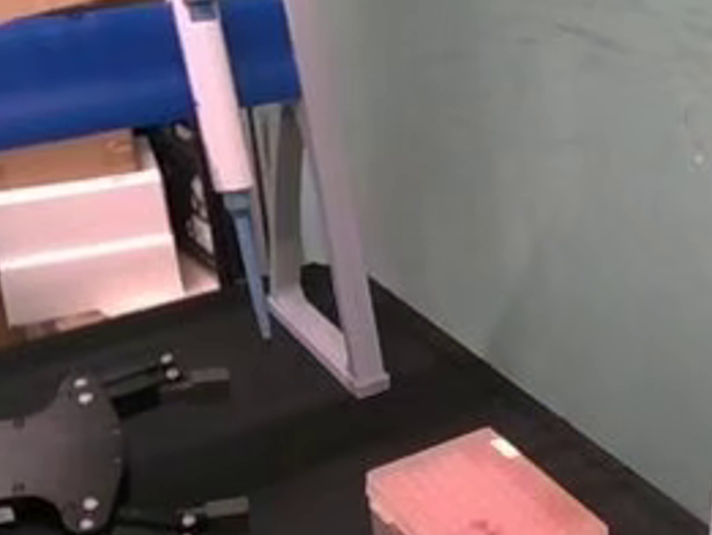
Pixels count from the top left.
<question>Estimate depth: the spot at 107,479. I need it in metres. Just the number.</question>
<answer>0.486</answer>
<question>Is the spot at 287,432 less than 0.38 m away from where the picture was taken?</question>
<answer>nope</answer>
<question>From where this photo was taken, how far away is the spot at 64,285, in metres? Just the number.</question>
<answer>1.881</answer>
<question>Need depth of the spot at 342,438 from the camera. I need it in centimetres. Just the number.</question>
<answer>72.0</answer>
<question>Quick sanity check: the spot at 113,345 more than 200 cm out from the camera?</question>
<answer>nope</answer>
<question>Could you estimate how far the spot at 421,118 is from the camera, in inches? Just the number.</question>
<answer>54.5</answer>
